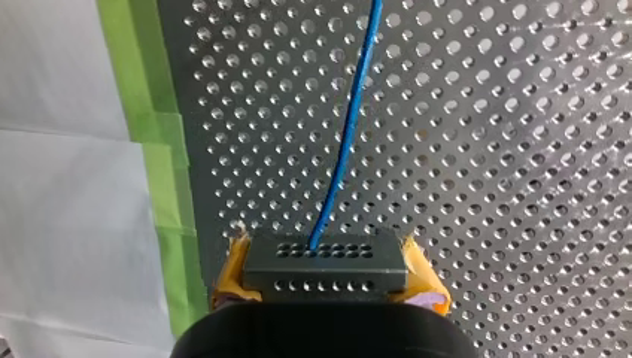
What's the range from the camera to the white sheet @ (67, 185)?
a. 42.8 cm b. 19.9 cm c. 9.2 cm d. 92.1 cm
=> a
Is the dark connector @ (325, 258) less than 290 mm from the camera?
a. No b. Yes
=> b
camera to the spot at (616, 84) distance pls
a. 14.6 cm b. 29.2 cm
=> b
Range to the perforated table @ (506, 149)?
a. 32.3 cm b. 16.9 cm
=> a
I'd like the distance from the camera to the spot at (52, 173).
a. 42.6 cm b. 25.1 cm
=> a
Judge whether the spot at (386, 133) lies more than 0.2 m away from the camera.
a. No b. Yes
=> b
